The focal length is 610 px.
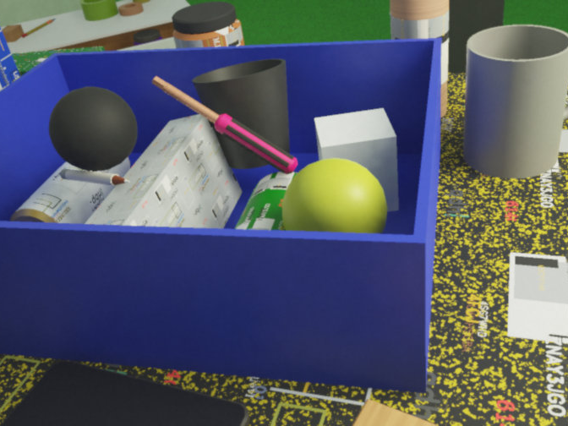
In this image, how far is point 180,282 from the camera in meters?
0.370

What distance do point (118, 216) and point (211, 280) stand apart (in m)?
0.099

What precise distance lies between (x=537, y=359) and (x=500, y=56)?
1.032 feet

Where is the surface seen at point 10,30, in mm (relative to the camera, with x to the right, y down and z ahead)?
(-734, -489, 1658)

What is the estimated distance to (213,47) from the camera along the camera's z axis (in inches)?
23.65

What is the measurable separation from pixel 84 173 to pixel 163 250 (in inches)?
6.47

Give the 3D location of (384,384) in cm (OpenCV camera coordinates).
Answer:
(6.3, 10.8, 38.1)

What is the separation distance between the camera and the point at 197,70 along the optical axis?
61.5 centimetres

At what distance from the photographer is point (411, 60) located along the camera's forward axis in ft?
1.825

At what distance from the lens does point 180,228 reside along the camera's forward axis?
35.1 cm

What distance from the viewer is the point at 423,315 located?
33.9cm

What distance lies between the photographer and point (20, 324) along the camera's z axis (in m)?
0.433

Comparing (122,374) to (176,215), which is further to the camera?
(176,215)

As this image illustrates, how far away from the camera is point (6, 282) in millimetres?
409

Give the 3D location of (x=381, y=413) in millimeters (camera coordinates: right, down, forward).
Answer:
(50, 104, 312)

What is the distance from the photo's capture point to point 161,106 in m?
0.650

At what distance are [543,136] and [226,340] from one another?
0.339 meters

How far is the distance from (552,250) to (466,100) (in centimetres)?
16.8

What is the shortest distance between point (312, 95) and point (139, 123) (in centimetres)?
20.0
